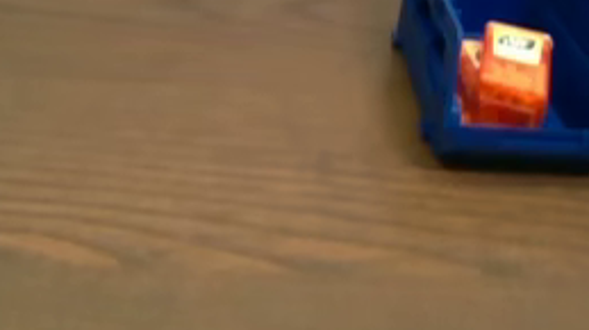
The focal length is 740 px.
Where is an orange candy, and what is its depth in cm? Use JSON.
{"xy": [512, 73], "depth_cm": 39.1}
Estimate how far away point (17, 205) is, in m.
0.353
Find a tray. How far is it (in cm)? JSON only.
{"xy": [444, 99], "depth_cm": 38.5}
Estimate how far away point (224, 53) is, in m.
0.483
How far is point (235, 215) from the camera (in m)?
0.358
